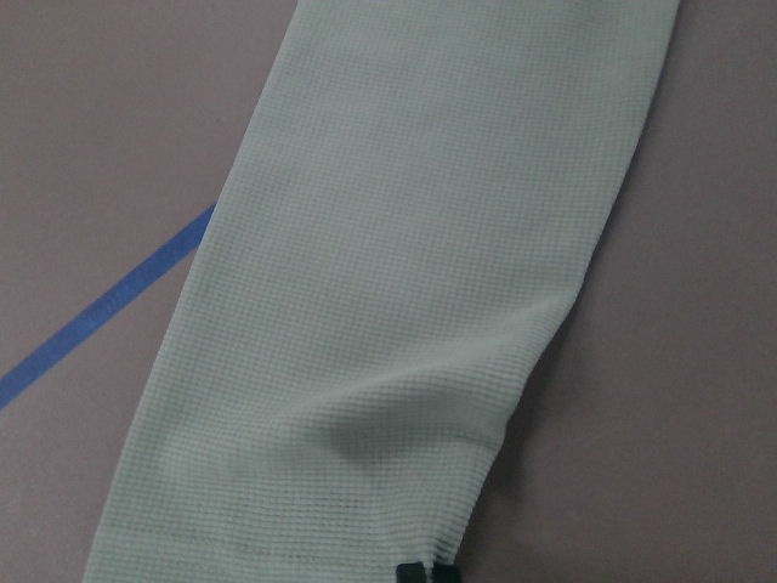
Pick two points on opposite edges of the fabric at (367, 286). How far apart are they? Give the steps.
True size ≈ 12.7 cm
Opposite edges: (210, 223), (538, 354)
Size in pixels = √((538 − 210)² + (354 − 223)²) = 353 px
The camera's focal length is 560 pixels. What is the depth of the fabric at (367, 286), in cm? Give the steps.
Depth = focal length × true size ÷ size in pixels = 560 × 12.7 ÷ 353 = 20.1 cm
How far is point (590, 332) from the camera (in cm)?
18.4
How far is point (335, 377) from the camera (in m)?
0.187
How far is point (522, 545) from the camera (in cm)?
16.8
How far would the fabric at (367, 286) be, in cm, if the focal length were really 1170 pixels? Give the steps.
Depth = focal length × true size ÷ size in pixels = 1170 × 12.7 ÷ 353 = 42.1 cm
